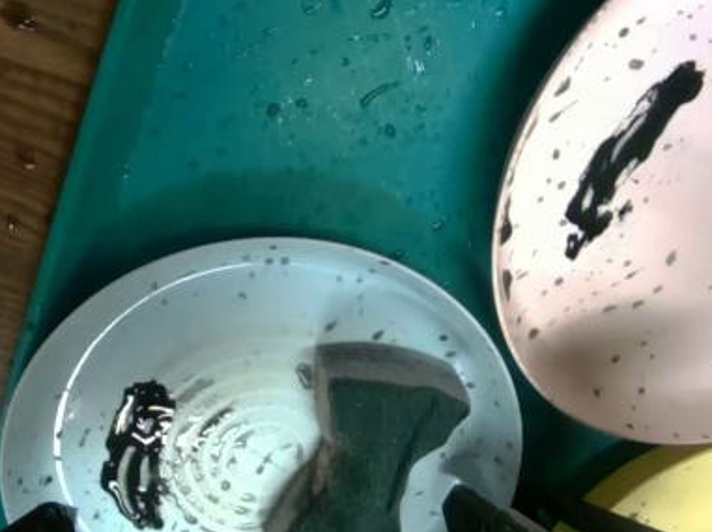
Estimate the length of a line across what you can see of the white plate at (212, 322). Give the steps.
Real span ≈ 18.4 cm
Edges: (0, 451), (520, 442)
Span in the image = √((520 - 0)² + (451 - 442)²) = 520 px
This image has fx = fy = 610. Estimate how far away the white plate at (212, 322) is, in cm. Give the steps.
Depth = focal length · real span / span in the image = 610 · 18.4 / 520 = 21.6 cm
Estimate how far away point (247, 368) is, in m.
0.22
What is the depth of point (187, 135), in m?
0.19
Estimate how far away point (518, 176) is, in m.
0.20
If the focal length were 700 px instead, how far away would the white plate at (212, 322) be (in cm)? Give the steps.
Depth = focal length · real span / span in the image = 700 · 18.4 / 520 = 24.8 cm
